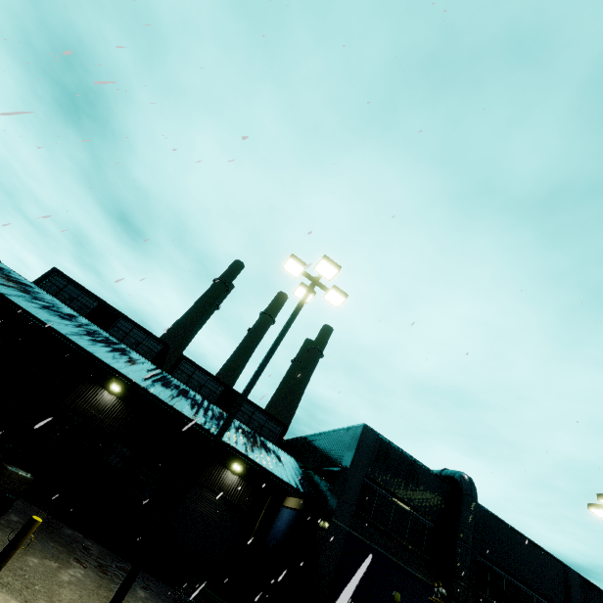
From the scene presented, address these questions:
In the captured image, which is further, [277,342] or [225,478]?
[225,478]

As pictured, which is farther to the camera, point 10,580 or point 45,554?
point 45,554

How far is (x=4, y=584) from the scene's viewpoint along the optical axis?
6207 millimetres

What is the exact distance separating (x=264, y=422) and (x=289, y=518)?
320 inches

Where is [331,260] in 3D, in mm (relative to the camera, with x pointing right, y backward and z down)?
(940, -10004, -1282)

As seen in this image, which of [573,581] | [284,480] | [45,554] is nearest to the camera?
[45,554]

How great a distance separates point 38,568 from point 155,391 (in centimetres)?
877

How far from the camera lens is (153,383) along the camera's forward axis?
56.7 ft

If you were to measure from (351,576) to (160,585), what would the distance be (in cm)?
839

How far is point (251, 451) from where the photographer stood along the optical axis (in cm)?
1726

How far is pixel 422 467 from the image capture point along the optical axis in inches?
733

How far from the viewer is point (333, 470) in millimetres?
18257

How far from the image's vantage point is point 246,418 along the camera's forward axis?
25736 millimetres

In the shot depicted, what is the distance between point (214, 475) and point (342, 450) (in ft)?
28.1

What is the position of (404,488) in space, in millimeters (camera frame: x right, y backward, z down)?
(5748, -17548, 10497)

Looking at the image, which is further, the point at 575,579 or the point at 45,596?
the point at 575,579

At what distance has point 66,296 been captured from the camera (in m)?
24.1

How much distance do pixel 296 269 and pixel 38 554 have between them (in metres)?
10.8

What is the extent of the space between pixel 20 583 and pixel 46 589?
26.6 inches

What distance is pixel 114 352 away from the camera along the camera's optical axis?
17851mm

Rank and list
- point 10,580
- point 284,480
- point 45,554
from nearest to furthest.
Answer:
point 10,580, point 45,554, point 284,480

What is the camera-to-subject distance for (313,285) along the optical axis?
35.2 ft

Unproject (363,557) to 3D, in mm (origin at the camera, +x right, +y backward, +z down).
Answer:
(2978, -15117, 12361)
